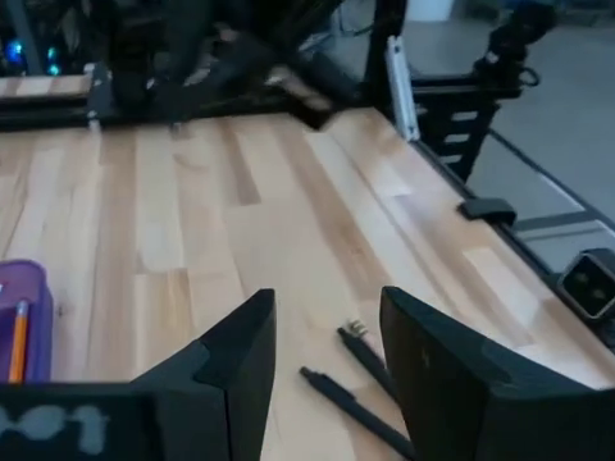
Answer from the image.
Distance of the pens at (345, 398) from the gripper fingertips? Use centimetres.
=> 20 cm
